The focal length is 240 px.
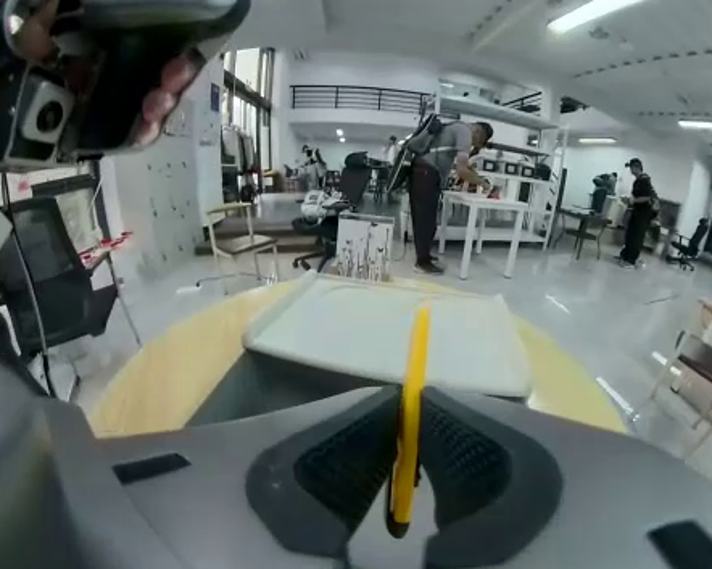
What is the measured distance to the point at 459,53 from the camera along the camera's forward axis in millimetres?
2329

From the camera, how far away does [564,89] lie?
89.81 inches

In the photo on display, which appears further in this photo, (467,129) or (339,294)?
(467,129)

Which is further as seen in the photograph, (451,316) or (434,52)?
(434,52)

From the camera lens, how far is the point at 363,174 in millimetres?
2216

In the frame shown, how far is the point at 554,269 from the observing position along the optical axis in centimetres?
231.2

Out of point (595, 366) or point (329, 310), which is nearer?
point (329, 310)

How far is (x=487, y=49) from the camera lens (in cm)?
219.9

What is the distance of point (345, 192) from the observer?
229.7 cm

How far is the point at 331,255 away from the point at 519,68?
388.0cm

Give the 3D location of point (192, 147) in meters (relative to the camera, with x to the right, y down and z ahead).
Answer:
(-2.217, -1.720, 2.727)

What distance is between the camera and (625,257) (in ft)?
8.306

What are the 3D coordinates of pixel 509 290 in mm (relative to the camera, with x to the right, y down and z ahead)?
(1402, 76, 1949)

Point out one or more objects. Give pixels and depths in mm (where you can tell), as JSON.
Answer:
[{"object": "grey box", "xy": [234, 389]}, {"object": "tabletop", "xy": [158, 371]}, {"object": "pale lid", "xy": [355, 323], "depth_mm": 254}]

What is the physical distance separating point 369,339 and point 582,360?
5.573 ft

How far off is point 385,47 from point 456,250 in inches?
117.44

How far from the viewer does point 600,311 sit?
4.876 ft

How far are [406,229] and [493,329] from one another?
10.837 ft
